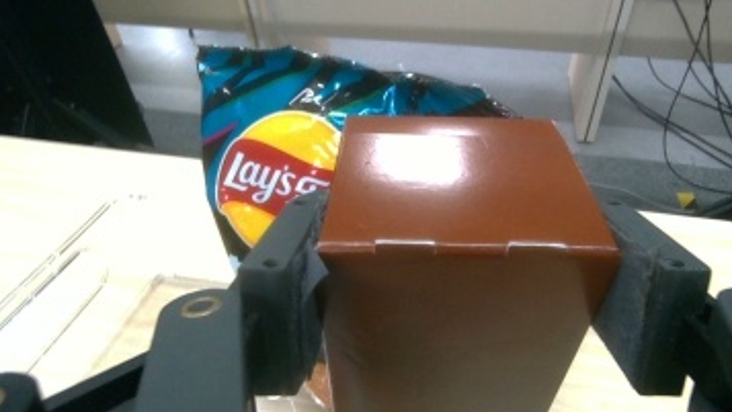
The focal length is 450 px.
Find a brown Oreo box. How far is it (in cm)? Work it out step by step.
Position in the image: (468, 251)
Edges: (329, 276), (612, 276)
Apparent size = 612 - 329 = 283 px
Actual size ≈ 5.1 cm
Distance from the camera = focal length * actual size / apparent size = 450 * 5.1 / 283 = 8.1 cm
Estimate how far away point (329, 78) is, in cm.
17.6
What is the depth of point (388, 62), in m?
2.08
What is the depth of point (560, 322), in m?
0.09
